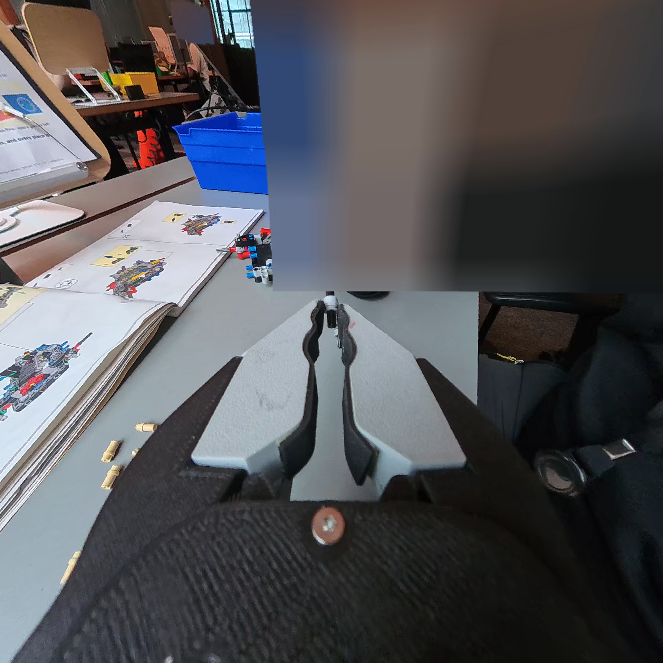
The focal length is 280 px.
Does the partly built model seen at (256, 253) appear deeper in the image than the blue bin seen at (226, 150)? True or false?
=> false
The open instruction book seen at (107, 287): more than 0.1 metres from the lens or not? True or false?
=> true
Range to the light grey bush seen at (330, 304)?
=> Roughly 0.144 metres.
